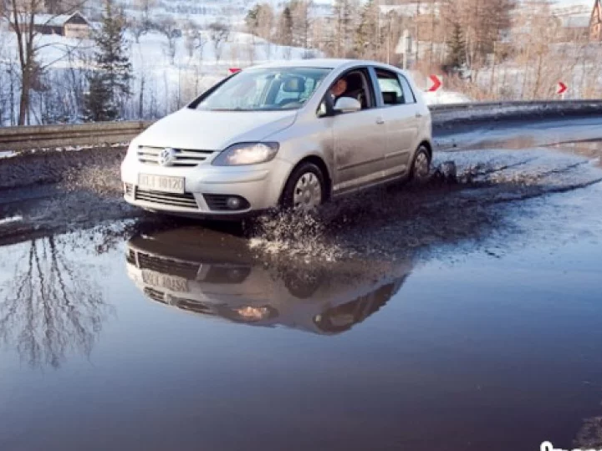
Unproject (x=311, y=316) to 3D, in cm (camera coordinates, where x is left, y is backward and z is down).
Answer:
(-7, -455, 63)

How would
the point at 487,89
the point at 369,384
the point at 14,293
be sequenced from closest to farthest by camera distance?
1. the point at 369,384
2. the point at 14,293
3. the point at 487,89

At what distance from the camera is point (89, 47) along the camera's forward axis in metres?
22.9

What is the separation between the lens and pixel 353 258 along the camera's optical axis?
574cm

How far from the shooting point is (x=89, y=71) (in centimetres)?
2194

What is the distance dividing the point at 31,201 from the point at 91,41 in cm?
2141

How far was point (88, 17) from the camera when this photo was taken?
90.2 ft

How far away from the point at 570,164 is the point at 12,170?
29.7 feet

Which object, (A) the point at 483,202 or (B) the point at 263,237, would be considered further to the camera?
(A) the point at 483,202

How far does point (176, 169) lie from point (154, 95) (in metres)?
18.5

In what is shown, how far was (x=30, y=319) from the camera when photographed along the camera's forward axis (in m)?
4.38

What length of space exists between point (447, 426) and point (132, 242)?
3.93 m

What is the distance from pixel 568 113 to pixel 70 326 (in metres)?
22.3

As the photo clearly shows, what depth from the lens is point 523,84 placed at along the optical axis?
4332cm

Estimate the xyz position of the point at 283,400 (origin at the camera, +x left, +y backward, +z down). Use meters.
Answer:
(0.09, -3.36, 0.89)

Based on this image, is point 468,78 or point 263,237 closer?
point 263,237

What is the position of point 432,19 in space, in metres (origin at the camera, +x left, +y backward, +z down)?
(-12.46, -63.40, -19.52)

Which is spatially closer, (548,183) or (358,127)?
(358,127)

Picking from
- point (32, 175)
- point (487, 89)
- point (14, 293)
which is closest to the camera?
point (14, 293)

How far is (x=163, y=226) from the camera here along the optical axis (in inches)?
269

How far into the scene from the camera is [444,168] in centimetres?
972

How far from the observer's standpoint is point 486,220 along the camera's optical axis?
7199 mm

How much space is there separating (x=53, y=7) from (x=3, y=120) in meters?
4.12
